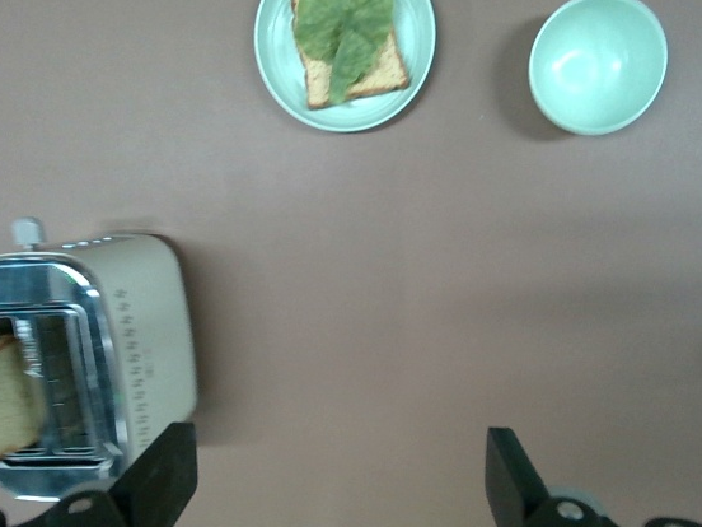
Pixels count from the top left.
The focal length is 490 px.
Question: What's the range from the camera to pixel x=642, y=392 (centimetres)? Return JSON.
Answer: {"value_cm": 59.0}

Question: How much distance separates the camera from pixel x=511, y=32 (centimetres)? Return JSON.
Answer: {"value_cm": 53.9}

Question: From the camera's point of view, is pixel x=336, y=486 more than 40 cm away? Return JSON.
Answer: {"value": true}

Question: How much distance separates the camera from pixel x=43, y=196 (centimetres)? Return JSON.
Answer: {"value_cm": 63.6}

Question: the depth at pixel x=375, y=220 (centimetres)? Return JSON.
Answer: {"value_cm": 59.3}

